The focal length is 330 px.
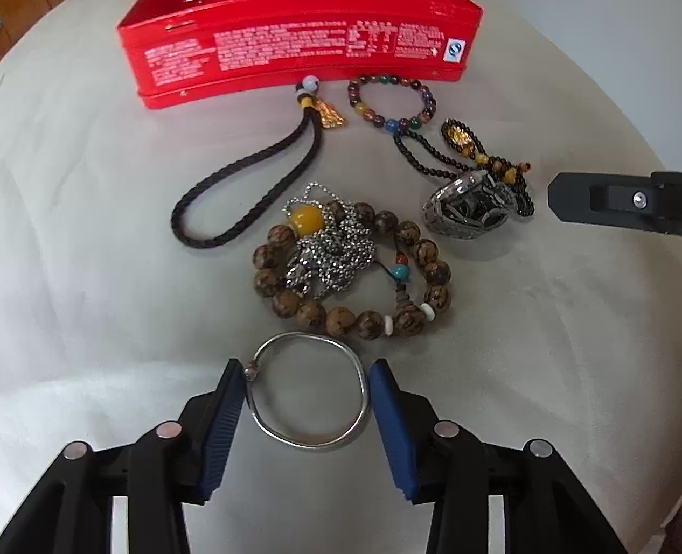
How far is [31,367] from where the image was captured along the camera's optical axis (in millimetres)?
102

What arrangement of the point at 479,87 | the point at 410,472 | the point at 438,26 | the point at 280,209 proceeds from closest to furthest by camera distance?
the point at 410,472, the point at 280,209, the point at 438,26, the point at 479,87

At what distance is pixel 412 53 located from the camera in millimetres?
192

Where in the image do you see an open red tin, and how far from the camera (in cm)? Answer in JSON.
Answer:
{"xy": [297, 44], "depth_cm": 16.9}

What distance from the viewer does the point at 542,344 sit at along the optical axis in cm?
13.8

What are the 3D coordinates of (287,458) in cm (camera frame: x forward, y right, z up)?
(10.7, -1.8, -6.7)

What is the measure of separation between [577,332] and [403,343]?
103 millimetres

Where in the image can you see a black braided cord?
[242,196]

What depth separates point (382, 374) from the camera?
109mm

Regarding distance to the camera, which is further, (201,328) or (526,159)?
(526,159)

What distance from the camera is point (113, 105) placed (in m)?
0.18

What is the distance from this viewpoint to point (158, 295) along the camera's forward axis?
0.13m

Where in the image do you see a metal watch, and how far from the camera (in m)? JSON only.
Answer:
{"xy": [468, 212], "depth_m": 0.147}

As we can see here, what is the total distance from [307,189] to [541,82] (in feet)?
1.01

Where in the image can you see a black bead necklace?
[415, 158]

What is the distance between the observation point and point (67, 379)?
0.10m

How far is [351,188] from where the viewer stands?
0.531ft

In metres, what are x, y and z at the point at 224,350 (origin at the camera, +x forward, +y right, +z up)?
(0.121, -0.045, -0.029)

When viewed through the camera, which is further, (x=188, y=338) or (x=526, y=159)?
(x=526, y=159)

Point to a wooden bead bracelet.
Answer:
(436, 292)

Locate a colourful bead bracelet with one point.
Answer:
[425, 98]

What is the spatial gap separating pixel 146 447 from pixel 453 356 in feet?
0.38

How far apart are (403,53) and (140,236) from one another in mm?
206
